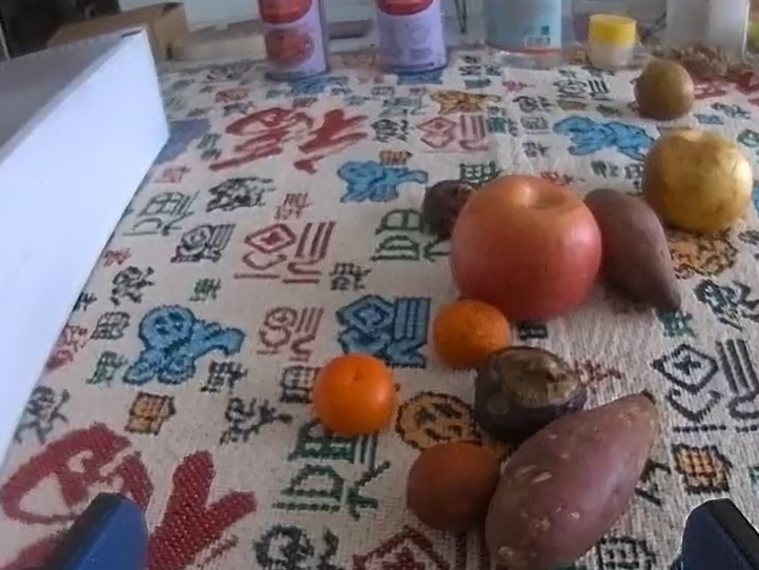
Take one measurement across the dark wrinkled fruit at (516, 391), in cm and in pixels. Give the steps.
Real size ≈ 4.0 cm
Endpoints: (475, 415), (571, 362)
Size in pixels = √((571 - 475)² + (415 - 362)²) = 110 px
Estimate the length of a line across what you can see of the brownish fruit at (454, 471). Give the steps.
Real size ≈ 3.0 cm
Endpoints: (438, 529), (464, 440)
Size in pixels = √((464 - 438)² + (529 - 440)²) = 93 px
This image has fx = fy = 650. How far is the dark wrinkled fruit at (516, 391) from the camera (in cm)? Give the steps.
Depth = focal length × real size / size in pixels = 650 × 4.0 / 110 = 23.6 cm
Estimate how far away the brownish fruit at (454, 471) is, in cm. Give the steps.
Depth = focal length × real size / size in pixels = 650 × 3.0 / 93 = 21.0 cm
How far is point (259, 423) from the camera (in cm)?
25.5
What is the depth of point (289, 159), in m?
0.45
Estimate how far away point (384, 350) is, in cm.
28.3
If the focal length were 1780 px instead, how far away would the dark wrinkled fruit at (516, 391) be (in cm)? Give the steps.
Depth = focal length × real size / size in pixels = 1780 × 4.0 / 110 = 64.7 cm
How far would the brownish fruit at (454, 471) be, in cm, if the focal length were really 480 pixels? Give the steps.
Depth = focal length × real size / size in pixels = 480 × 3.0 / 93 = 15.5 cm
